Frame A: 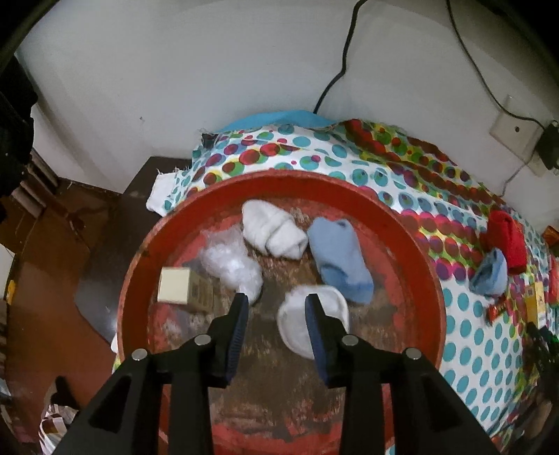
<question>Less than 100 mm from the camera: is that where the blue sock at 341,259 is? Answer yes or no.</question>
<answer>no</answer>
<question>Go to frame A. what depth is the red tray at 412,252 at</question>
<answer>It's about 191 mm away.</answer>
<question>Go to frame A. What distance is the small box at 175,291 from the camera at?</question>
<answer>Maybe 152 mm.</answer>
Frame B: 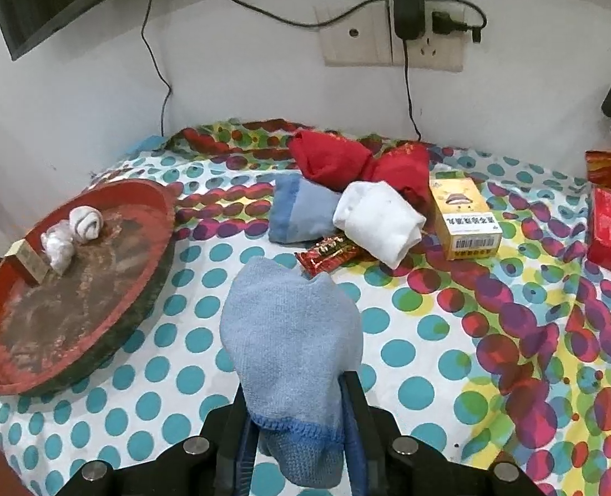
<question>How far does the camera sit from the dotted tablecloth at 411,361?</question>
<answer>Close to 219 mm.</answer>
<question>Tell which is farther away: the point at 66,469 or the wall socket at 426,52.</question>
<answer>The wall socket at 426,52, it's more distant.</answer>
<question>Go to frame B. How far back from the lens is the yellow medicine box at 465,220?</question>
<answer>Roughly 273 mm from the viewpoint.</answer>
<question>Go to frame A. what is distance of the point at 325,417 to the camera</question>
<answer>It's about 151 mm away.</answer>
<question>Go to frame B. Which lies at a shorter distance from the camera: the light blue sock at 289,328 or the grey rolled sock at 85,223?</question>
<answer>Pretty sure it's the light blue sock.</answer>
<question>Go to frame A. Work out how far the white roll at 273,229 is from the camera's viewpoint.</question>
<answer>Looks like 203 mm.</answer>
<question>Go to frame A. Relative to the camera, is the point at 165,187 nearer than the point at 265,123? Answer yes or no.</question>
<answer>no</answer>
